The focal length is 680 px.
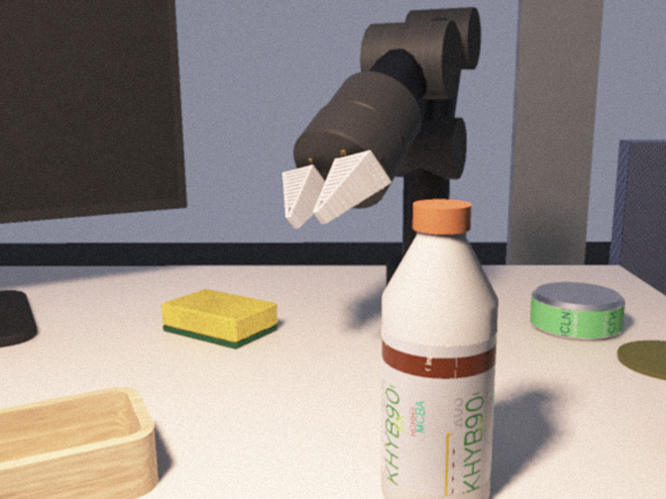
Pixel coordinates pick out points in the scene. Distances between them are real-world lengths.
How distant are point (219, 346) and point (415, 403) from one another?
30.4 cm

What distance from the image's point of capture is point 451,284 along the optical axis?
338 mm

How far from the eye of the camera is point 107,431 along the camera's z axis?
0.444m

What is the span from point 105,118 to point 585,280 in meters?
0.573

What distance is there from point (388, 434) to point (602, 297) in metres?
0.346

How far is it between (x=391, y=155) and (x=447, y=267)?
179 millimetres

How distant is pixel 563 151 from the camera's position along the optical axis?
228.9 cm

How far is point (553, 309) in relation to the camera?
2.028 feet

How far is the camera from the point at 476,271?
0.346 metres

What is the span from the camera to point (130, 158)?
71.6 centimetres

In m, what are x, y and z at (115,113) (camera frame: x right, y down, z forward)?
(-0.222, -0.139, 0.701)

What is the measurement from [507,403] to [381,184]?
18.5cm

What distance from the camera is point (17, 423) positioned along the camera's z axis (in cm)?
41.9

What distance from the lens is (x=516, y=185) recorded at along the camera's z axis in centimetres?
232.0

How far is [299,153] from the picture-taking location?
51.8 cm

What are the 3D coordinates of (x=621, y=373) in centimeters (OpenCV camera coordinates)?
(23.3, 10.0, 54.4)

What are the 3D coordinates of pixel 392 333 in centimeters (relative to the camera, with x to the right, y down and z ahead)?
(3.1, 4.3, 35.2)
